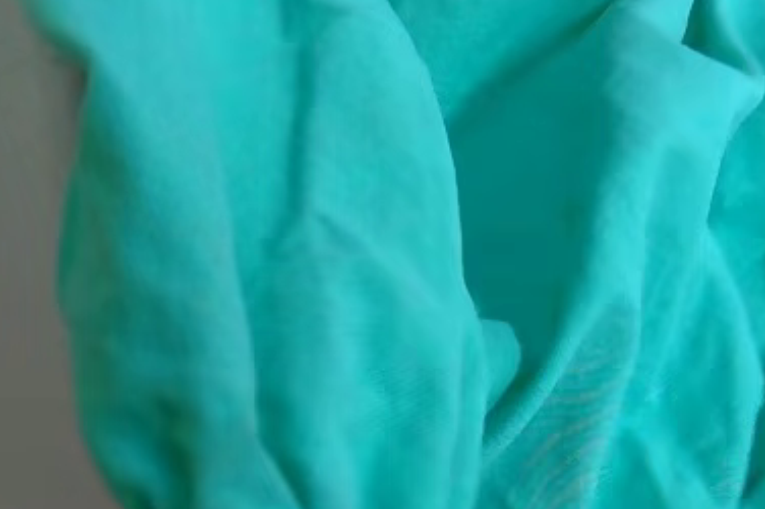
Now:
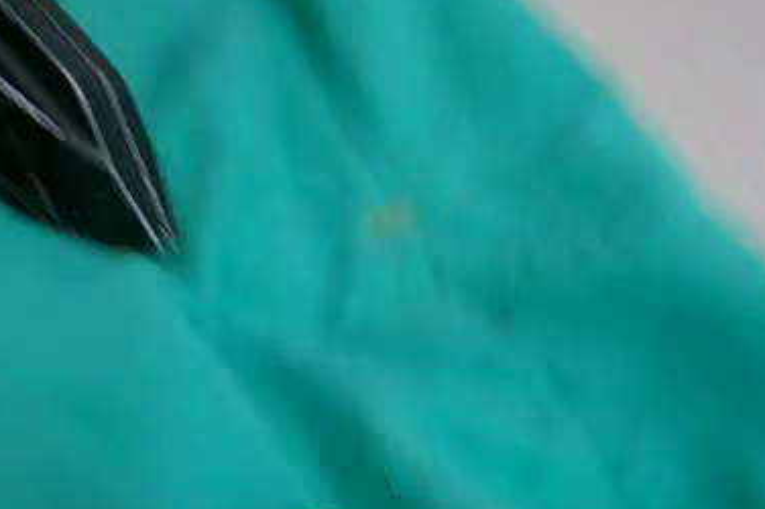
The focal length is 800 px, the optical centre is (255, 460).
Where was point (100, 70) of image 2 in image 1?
out of view
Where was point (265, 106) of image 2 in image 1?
out of view
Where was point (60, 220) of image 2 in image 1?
out of view
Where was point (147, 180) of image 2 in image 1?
out of view
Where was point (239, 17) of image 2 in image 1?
out of view
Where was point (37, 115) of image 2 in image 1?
out of view
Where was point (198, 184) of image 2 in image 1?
out of view
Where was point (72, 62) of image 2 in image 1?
out of view
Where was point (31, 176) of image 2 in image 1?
out of view
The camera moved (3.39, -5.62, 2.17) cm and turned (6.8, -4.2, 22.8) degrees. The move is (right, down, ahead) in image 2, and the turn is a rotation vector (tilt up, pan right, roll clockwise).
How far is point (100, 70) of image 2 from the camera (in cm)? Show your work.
Same point in image 1: out of view, so can't triangulate
Depth by eye ≈ 12.5 cm
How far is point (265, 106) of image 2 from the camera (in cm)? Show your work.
Same point in image 1: out of view, so can't triangulate
Depth by eye ≈ 14.2 cm
